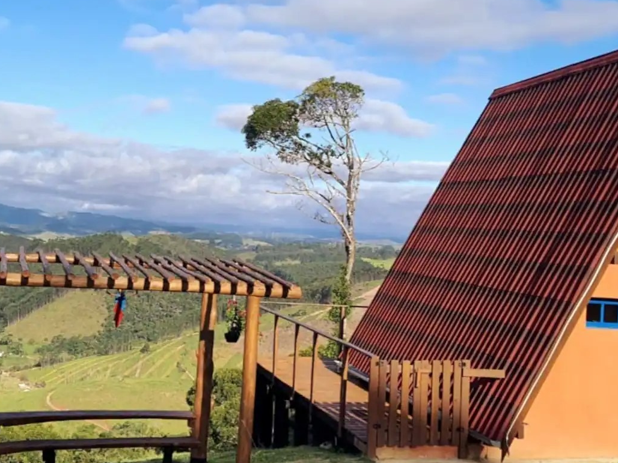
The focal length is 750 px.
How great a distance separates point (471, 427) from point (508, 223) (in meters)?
3.47

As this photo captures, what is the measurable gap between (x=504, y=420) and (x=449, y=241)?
4579 mm

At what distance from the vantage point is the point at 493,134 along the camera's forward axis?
1417 centimetres

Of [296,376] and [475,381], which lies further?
[296,376]

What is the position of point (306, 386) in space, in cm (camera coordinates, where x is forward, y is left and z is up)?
(1279, 5, -264)

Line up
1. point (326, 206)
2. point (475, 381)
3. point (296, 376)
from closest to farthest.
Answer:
point (475, 381) → point (296, 376) → point (326, 206)

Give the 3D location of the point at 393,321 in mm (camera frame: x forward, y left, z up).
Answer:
(13412, -1489, -1598)

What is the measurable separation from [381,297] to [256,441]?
12.8 ft

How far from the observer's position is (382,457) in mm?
9241

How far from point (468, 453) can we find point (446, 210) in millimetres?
5580

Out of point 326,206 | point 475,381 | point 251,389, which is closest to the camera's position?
point 251,389

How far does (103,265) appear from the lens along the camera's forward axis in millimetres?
8154

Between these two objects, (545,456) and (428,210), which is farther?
(428,210)

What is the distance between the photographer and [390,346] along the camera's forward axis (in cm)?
1281

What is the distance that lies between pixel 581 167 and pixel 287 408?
21.8ft

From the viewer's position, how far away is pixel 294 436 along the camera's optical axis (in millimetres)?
13154

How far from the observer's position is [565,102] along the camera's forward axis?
40.7 feet

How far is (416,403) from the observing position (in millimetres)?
9370

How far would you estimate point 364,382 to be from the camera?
42.9ft

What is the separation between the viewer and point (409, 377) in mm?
9420

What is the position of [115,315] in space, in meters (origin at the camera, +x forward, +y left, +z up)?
(10.08, 2.64, -1.15)

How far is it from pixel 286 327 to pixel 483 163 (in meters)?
42.4

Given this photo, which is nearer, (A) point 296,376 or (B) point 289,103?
(A) point 296,376
